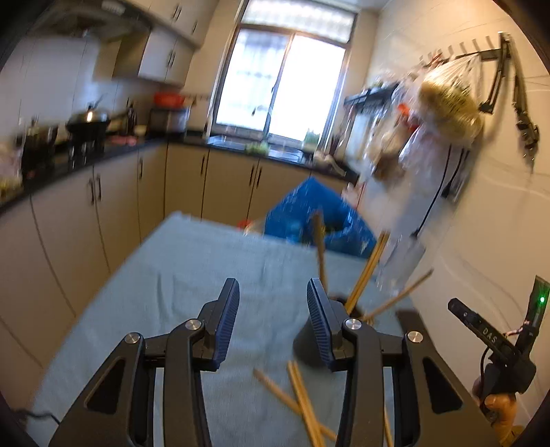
front-most of the grey-blue cloth at 193,275, the dark utensil cup at 306,344	The dark utensil cup
front-most of the spot at pixel 310,268, the spot at pixel 310,66	The spot at pixel 310,268
front-most of the spot at pixel 378,96, the spot at pixel 224,177	The spot at pixel 378,96
d(the grey-blue cloth at 193,275, the dark utensil cup at 306,344)	25 cm
